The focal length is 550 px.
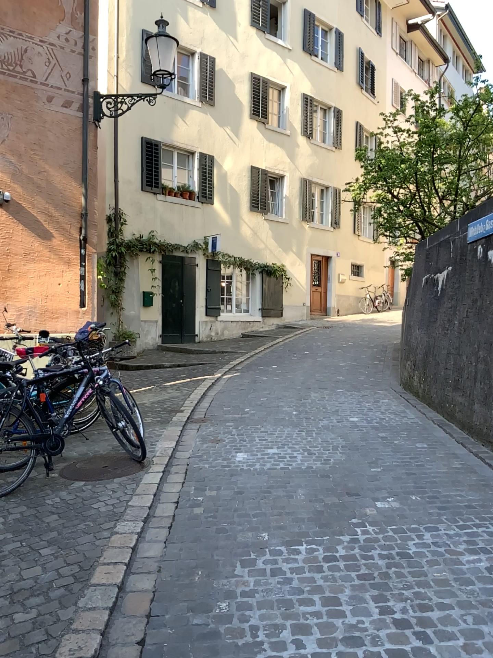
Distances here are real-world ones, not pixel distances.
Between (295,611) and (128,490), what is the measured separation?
5.99 feet

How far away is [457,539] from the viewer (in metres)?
3.15

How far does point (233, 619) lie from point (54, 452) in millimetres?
2494

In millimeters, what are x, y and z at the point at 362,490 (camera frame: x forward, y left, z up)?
(3939, -823, -1176)

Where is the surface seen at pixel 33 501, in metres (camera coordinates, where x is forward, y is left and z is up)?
(3.84, 1.50, -1.22)

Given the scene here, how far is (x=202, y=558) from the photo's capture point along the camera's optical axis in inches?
117

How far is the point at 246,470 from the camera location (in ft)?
14.4

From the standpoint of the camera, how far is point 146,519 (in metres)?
3.47

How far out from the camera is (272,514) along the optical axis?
139 inches

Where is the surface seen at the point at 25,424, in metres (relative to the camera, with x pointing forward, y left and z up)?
(4.23, 1.71, -0.75)

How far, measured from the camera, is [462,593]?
2.59 m

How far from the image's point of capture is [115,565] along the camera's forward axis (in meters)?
2.84

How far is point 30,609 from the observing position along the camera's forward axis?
2.45 metres

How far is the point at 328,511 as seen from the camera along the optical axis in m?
3.58

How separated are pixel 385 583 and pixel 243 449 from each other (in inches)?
93.3
